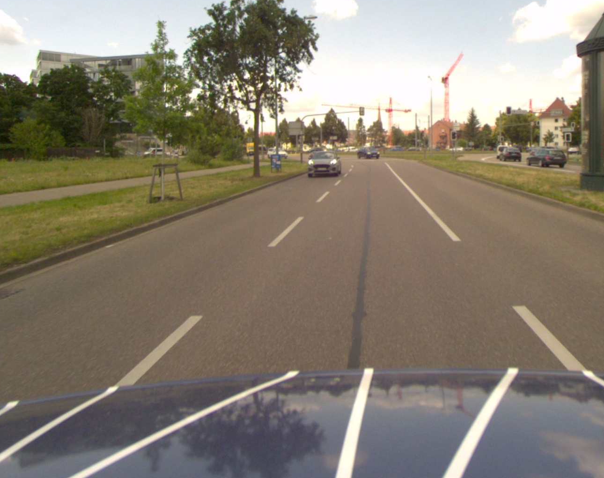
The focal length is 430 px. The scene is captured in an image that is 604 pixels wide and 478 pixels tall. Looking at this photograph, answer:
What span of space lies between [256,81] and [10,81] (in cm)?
7835

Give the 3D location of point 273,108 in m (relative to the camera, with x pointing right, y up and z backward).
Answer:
(-1.63, 7.80, -25.19)

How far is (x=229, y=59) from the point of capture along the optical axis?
753 inches

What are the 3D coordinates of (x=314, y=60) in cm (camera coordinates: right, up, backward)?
(76, 997, -2286)

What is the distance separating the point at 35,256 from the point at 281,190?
451 inches

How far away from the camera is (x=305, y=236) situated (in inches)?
342

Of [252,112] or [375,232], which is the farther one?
[252,112]

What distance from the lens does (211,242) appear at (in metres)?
8.61

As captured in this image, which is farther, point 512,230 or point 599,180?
point 599,180

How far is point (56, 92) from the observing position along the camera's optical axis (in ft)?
232

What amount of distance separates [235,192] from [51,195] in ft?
21.1

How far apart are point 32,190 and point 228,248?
1323cm

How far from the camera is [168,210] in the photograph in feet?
40.3

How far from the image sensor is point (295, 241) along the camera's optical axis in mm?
8223

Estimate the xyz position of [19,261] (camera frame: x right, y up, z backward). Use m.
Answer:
(-4.04, -0.23, -7.20)

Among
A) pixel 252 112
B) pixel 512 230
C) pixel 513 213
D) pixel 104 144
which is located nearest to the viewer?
pixel 512 230

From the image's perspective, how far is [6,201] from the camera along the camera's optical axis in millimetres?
15307

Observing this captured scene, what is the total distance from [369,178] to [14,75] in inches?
3217

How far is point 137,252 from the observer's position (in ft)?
26.8

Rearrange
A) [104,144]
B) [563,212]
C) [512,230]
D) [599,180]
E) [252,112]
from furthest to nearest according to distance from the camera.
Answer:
[104,144]
[252,112]
[599,180]
[563,212]
[512,230]

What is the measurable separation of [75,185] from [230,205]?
9.24 metres

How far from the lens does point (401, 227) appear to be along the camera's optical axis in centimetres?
887

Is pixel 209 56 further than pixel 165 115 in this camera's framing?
Yes
